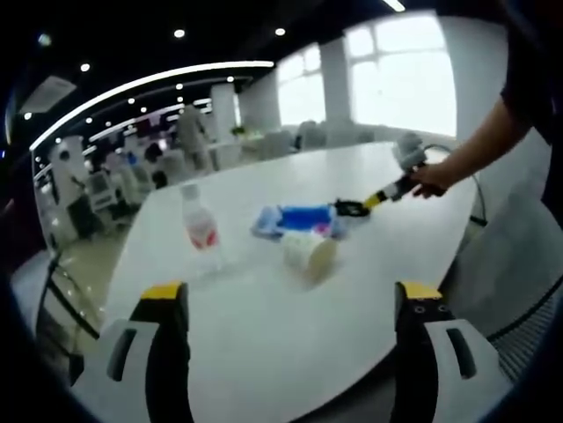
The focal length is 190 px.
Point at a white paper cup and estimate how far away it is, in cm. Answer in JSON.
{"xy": [310, 253], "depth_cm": 28.3}
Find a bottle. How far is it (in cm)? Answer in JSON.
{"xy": [200, 224], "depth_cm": 28.6}
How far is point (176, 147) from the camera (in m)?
2.619
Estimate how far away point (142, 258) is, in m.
0.363
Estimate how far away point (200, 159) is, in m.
2.548
